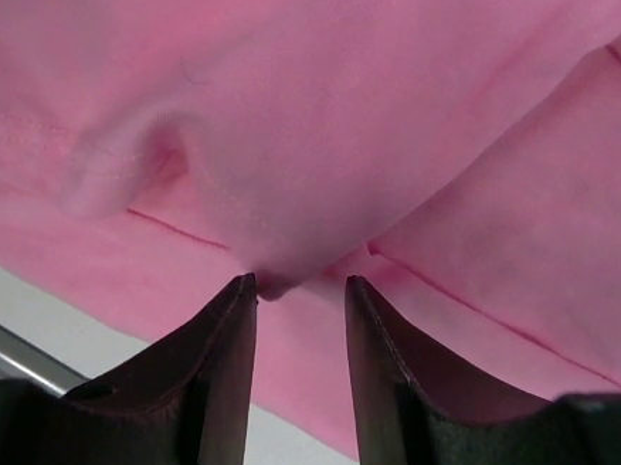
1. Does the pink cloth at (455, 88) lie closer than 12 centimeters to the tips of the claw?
yep
